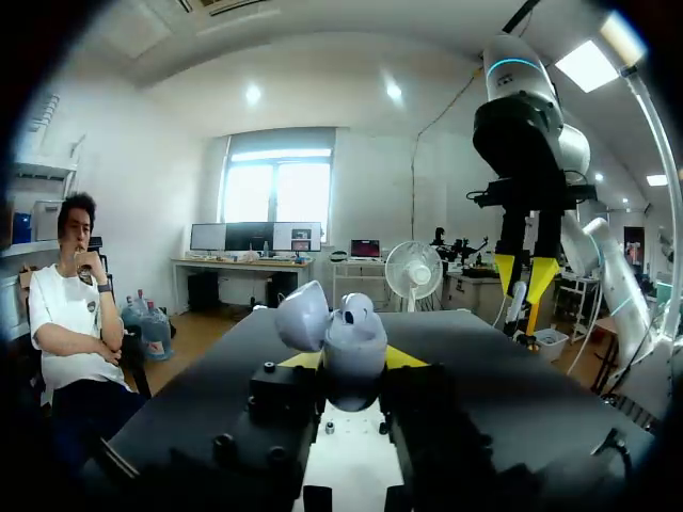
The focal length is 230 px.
From the lens, pixel column 266, row 222 is about 2.45m away.
In this image, the depth of pixel column 199, row 353 is roughly 1.45m.
The camera is separated from pixel column 169, row 232 by 2.02m.
Between pixel column 466, row 358 and pixel column 219, row 104, the object deeper in the scene is pixel column 219, row 104.
By my estimate, pixel column 236, row 251 is 2.40m from the camera.
In camera coordinates, pixel column 406, row 137 has a depth of 2.77m.
